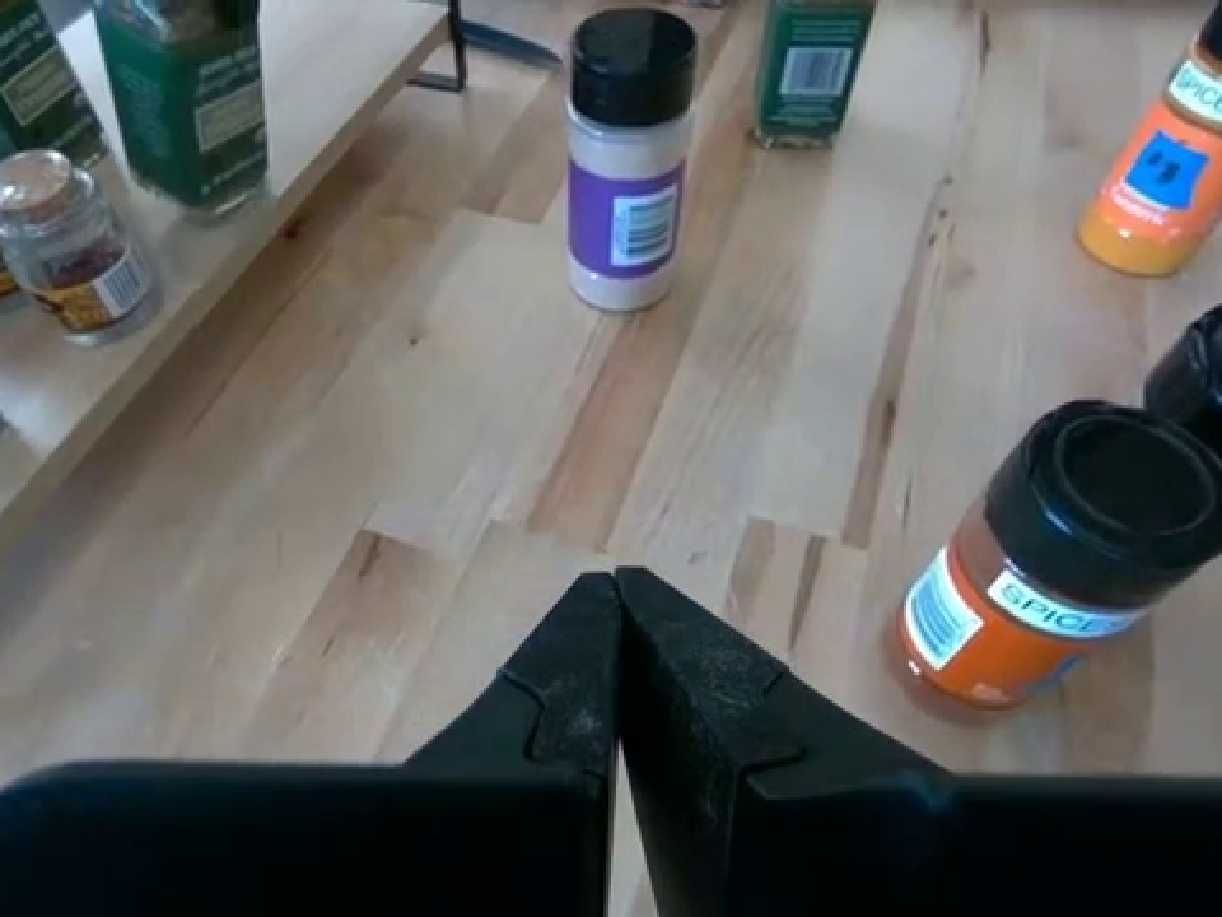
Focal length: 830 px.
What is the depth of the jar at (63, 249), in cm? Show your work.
Actual span ≈ 3.9 cm
Edges: (18, 279), (115, 215)
Apparent span = √((115 - 18)² + (279 - 215)²) = 116 px
Depth = focal length · actual span / apparent span = 830 · 3.9 / 116 = 27.9 cm
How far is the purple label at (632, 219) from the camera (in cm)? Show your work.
Actual span ≈ 4.4 cm
Edges: (568, 219), (678, 219)
Apparent span = 678 - 568 = 110 px
Depth = focal length · actual span / apparent span = 830 · 4.4 / 110 = 33.2 cm
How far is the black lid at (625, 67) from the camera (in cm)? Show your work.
Actual span ≈ 4.1 cm
Edges: (574, 67), (693, 67)
Apparent span = 693 - 574 = 119 px
Depth = focal length · actual span / apparent span = 830 · 4.1 / 119 = 28.6 cm
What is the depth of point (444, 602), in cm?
28.9
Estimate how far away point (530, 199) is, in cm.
41.4
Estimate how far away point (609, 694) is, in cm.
7.0
